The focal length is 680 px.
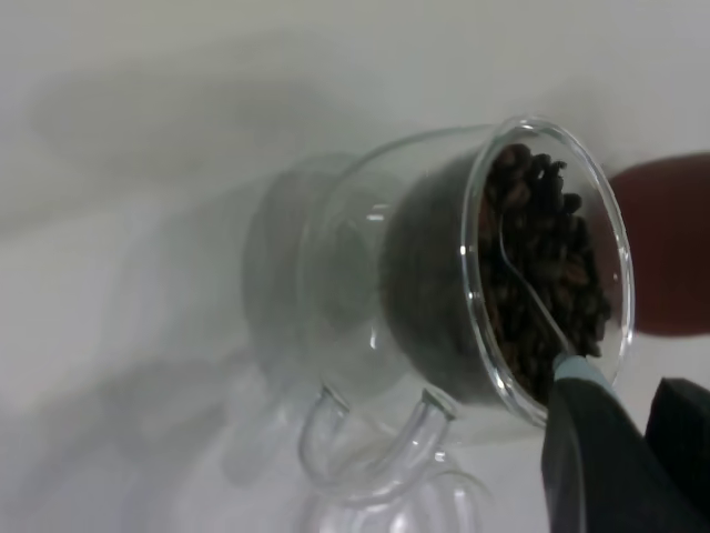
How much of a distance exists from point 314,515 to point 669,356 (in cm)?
28.6

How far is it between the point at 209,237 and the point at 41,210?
47 millimetres

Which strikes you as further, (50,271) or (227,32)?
(227,32)

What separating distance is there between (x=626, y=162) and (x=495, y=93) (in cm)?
12.8

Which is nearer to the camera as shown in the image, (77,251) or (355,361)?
(77,251)

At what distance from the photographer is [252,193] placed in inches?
8.50

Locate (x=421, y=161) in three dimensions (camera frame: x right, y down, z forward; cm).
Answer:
(2.3, -4.5, 27.0)

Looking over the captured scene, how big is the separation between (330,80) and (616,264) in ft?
0.386

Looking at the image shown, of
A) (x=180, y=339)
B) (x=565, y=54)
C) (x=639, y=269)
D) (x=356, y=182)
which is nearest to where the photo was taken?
(x=180, y=339)

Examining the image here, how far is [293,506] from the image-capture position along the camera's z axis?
0.215 m

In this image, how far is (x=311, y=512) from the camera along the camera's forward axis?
8.64 inches

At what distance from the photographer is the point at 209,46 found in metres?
0.212

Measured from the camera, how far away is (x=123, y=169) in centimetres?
18.7

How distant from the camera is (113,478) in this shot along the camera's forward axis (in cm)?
17.7

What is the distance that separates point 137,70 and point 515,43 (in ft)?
0.672

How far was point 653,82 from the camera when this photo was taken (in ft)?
1.464

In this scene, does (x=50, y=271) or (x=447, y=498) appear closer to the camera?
(x=50, y=271)

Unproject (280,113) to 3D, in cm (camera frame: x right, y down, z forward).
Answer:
(-2.8, -5.4, 22.8)

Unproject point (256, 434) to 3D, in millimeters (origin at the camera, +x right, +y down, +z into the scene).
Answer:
(-32, 49, 208)

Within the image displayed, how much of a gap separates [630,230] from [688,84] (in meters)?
0.217

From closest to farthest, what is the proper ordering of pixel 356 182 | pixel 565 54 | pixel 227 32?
pixel 227 32
pixel 356 182
pixel 565 54

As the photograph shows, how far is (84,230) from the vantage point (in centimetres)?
17.8

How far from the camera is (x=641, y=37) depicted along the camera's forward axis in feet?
1.448
